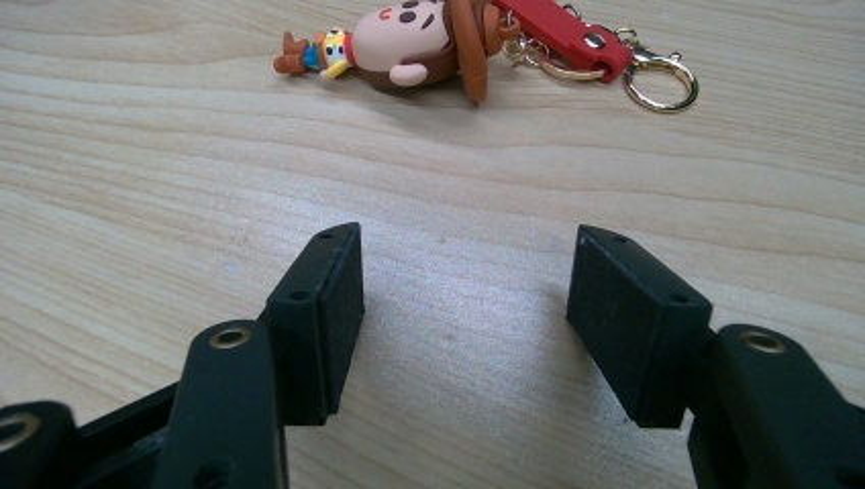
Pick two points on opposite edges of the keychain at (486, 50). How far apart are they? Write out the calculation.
Physical size ≈ 13.3 cm
Edges: (285, 41), (678, 59)
Apparent size = √((678 − 285)² + (59 − 41)²) = 393 px
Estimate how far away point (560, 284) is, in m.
0.113
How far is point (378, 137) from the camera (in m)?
0.136
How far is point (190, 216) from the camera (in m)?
0.121
